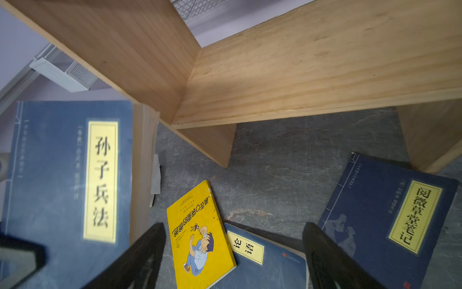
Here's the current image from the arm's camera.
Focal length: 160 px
Would a person facing the camera need to reach to their left to get the navy book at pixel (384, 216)?
yes

Bucketing x into two bins where bin 0 is the right half, which does the navy book fall in, column 0 or column 1?
column 0

